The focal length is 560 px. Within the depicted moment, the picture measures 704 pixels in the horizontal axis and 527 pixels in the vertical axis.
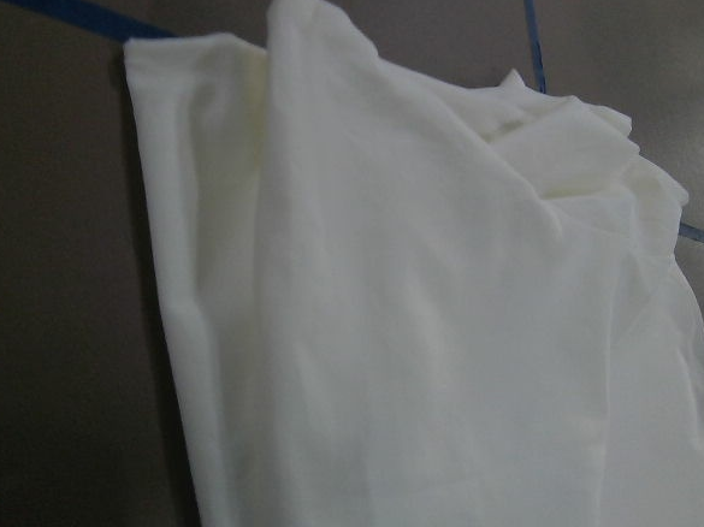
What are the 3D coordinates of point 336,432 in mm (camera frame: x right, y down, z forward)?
(-5, 59, 194)

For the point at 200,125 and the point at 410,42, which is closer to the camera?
the point at 200,125

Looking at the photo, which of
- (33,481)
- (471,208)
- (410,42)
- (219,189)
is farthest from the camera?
(410,42)

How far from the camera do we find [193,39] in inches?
7.92

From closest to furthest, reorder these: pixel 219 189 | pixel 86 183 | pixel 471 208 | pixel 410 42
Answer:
1. pixel 86 183
2. pixel 219 189
3. pixel 471 208
4. pixel 410 42

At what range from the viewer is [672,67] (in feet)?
1.599

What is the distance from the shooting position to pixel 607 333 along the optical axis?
303 millimetres

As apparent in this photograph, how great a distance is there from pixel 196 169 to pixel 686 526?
33.3 cm

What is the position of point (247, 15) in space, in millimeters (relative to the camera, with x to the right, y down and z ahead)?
(-42, -99, 223)

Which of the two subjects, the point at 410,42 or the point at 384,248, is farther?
the point at 410,42

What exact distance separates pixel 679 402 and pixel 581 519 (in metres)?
0.129

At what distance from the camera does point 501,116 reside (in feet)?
0.964

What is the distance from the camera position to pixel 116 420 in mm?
161

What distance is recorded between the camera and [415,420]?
0.709 feet

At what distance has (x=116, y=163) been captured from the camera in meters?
0.178

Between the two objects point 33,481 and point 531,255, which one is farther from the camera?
point 531,255

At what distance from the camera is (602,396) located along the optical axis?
0.958 feet

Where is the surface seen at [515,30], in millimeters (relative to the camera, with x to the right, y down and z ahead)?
(101, -143, 344)

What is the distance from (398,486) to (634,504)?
0.166 meters

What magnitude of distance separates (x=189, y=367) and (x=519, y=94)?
23.6cm

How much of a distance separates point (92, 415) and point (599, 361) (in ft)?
0.808

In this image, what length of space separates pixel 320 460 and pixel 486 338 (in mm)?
101

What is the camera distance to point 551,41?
36.9 centimetres
